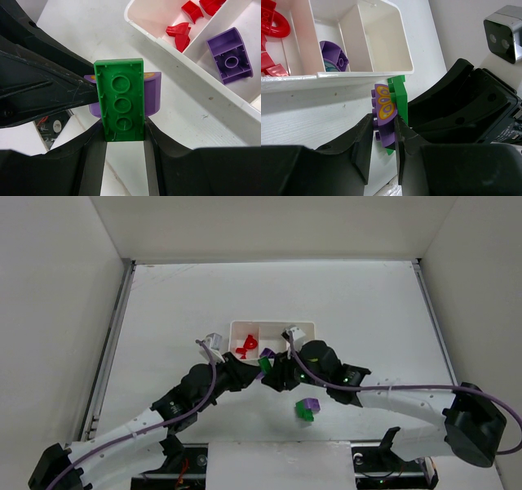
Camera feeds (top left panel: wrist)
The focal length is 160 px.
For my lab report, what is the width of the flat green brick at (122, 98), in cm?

3.2 centimeters

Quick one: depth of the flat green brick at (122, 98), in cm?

11.5 centimeters

